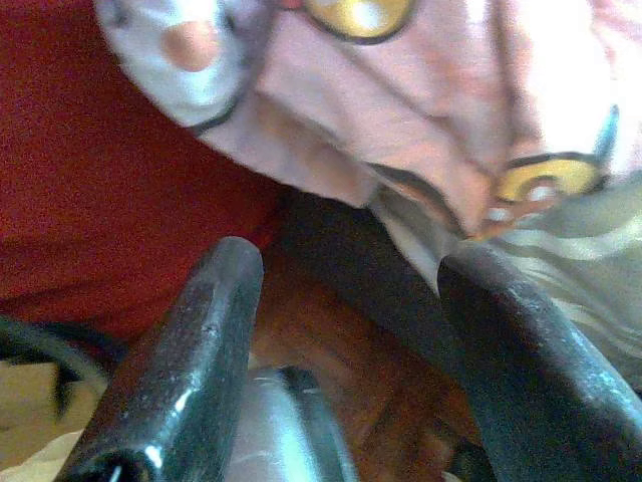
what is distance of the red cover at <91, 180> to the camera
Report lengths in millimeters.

Its depth is about 270 mm.

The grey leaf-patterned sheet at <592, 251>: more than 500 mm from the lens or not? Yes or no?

No

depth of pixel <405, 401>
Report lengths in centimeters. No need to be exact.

I'd estimate 55 cm.

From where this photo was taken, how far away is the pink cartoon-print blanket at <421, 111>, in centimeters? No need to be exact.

Approximately 21 cm.

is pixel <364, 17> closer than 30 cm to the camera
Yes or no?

Yes

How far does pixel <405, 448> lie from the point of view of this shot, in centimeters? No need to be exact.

It's roughly 53 cm from the lens.

